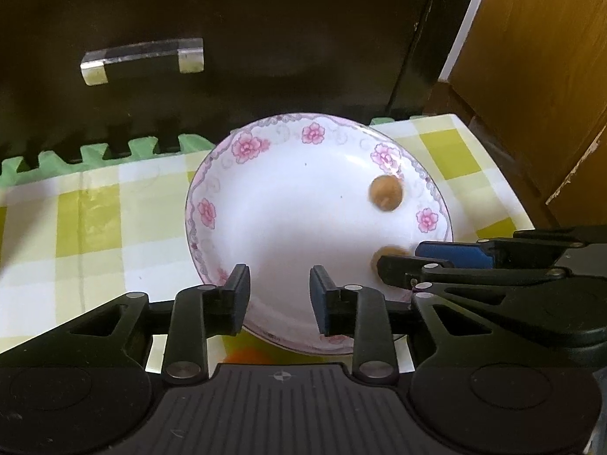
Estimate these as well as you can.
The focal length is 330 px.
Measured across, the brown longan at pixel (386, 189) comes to 3 cm.
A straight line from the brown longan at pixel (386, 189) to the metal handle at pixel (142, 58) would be 20 cm long.
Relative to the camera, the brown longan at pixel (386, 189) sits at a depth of 24 cm.
